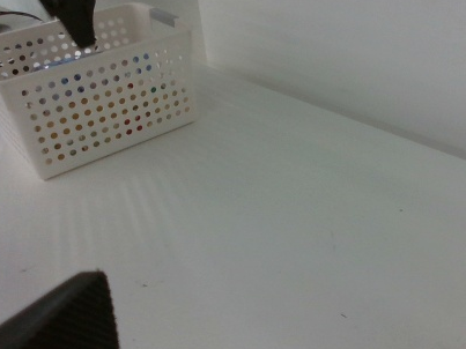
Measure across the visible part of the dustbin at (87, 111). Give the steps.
Actual span: about 17.1 cm
Edges: (66, 27), (100, 157)
Span in pixels = sqrt((100 - 66)^2 + (157 - 27)^2) = 134 px
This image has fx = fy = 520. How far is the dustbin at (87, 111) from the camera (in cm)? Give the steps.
Distance = focal length * actual span / span in pixels = 520 * 17.1 / 134 = 66.4 cm
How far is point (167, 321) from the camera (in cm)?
45.9
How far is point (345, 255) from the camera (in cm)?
52.1
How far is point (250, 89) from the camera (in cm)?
84.9
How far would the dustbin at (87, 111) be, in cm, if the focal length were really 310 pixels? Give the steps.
Distance = focal length * actual span / span in pixels = 310 * 17.1 / 134 = 39.6 cm
